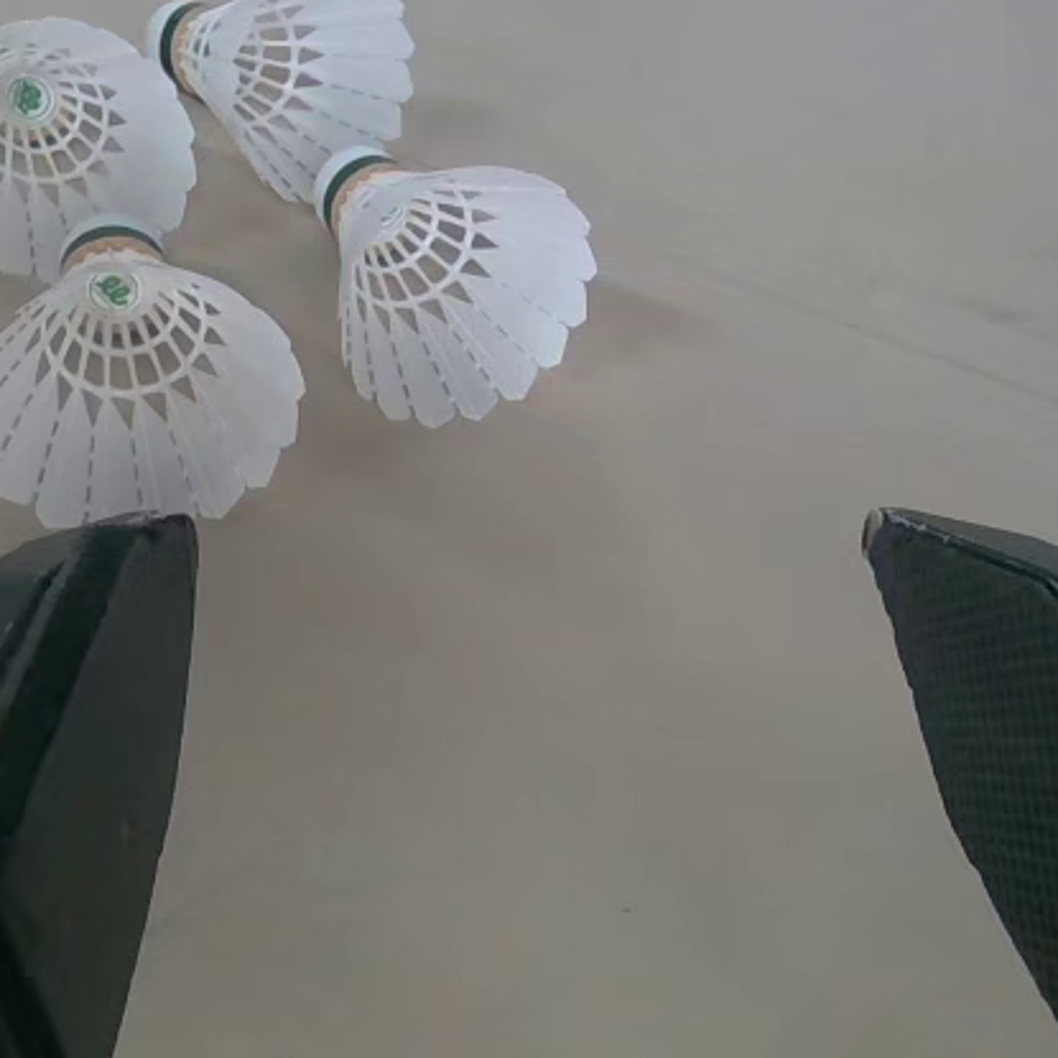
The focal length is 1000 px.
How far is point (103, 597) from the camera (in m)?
0.073
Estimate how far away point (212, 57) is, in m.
0.274
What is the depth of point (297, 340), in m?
0.226
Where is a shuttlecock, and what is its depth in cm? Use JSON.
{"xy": [57, 128], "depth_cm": 24.4}
